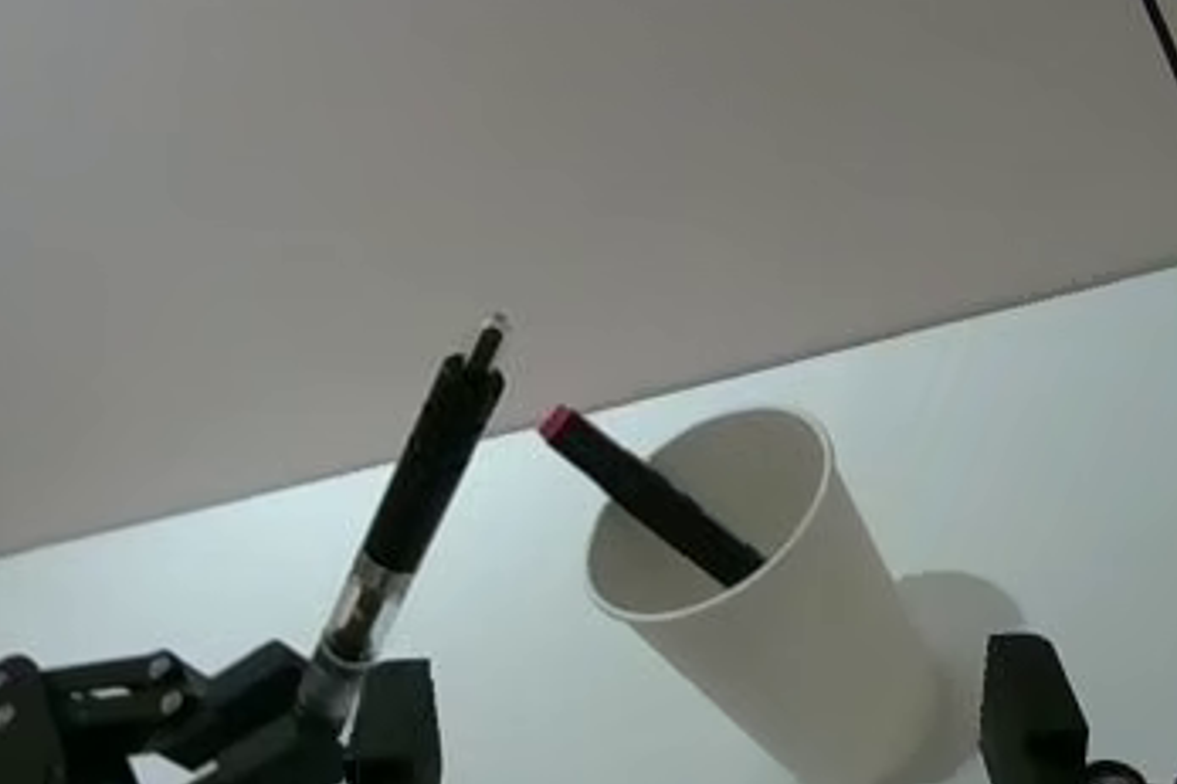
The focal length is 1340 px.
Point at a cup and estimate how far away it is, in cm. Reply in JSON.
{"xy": [808, 653], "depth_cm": 40.0}
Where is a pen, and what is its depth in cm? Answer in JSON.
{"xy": [622, 473], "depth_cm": 43.7}
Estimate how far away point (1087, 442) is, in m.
0.52
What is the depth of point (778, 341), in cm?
66.2
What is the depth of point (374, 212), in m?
0.68
